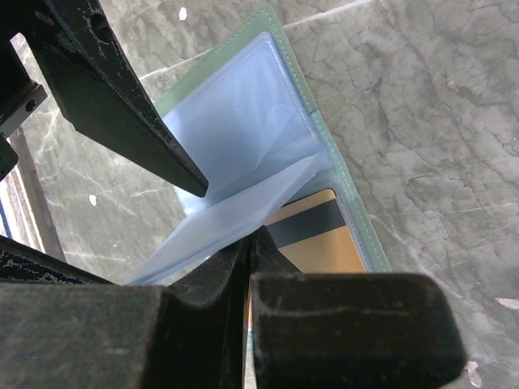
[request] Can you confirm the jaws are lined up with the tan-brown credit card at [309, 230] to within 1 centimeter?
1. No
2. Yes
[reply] 1
